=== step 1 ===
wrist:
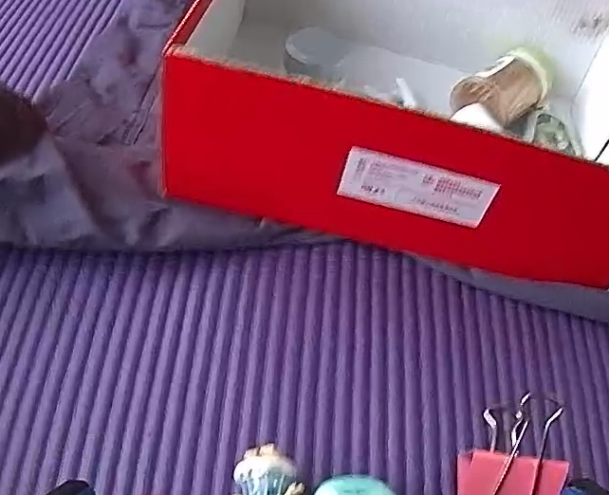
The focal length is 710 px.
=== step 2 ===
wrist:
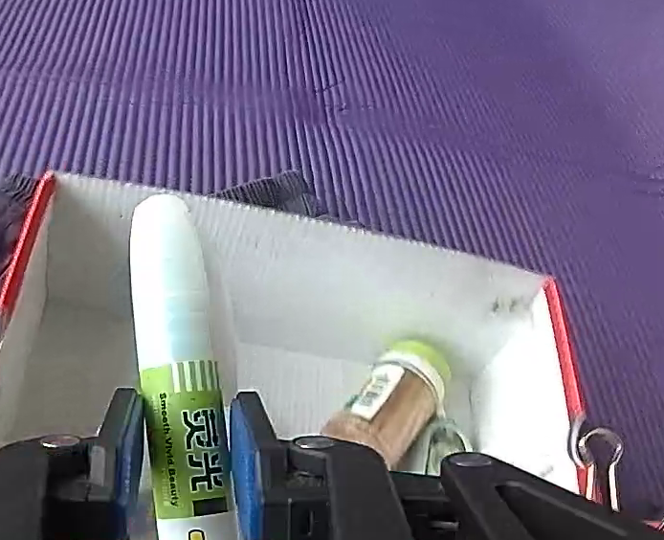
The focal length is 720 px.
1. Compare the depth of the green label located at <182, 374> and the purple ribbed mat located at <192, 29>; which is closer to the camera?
The green label located at <182, 374> and the purple ribbed mat located at <192, 29> differ in depth, and the closer of them is the green label.
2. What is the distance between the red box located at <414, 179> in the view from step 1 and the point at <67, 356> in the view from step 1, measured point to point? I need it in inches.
Measured point to point, the red box located at <414, 179> in the view from step 1 and the point at <67, 356> in the view from step 1 are 8.0in apart.
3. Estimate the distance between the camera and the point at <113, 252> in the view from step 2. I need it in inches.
Looking through the camera, the point at <113, 252> in the view from step 2 is about 14.7in away.
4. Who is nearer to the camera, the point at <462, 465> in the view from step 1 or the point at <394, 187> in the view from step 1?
Of the point at <462, 465> in the view from step 1 and the point at <394, 187> in the view from step 1, the one in front from the camera's view is the point at <462, 465> in the view from step 1.
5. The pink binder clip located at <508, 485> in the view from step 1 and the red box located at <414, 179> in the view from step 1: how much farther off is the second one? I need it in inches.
The range offset of the red box located at <414, 179> in the view from step 1 beyond the pink binder clip located at <508, 485> in the view from step 1 is 2.2in.
